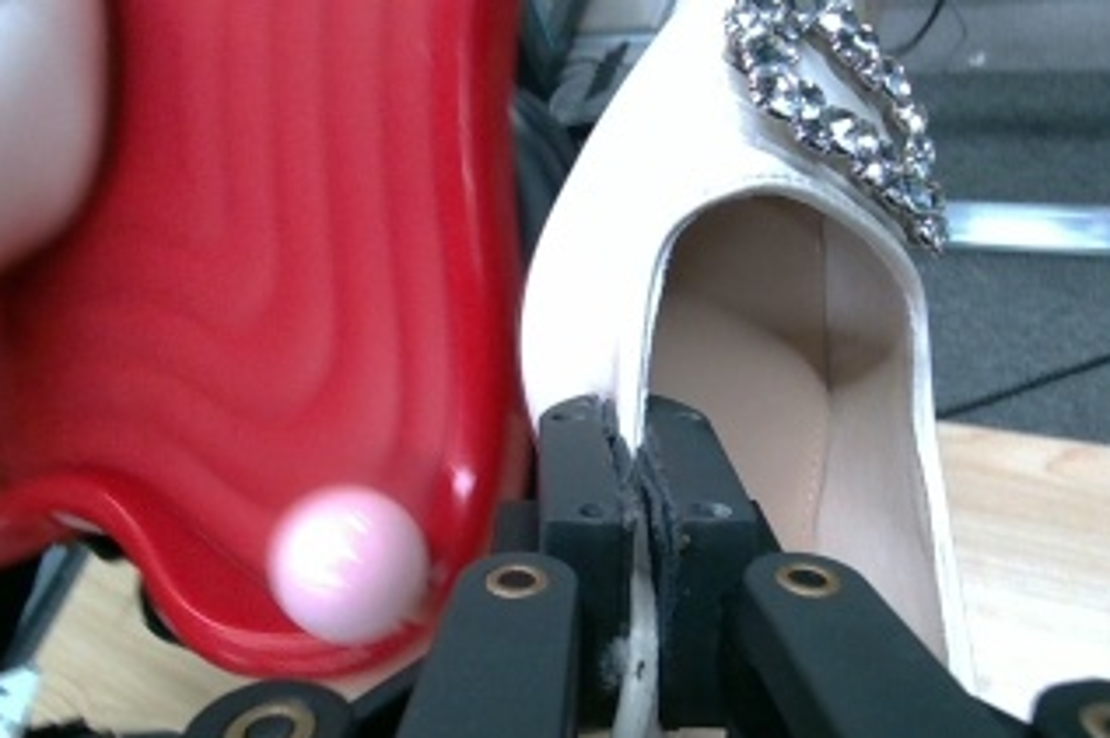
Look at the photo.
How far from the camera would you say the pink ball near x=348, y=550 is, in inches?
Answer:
Depth: 6.0 in.
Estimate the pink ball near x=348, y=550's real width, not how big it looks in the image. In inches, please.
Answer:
My estimate is 1.2 in.
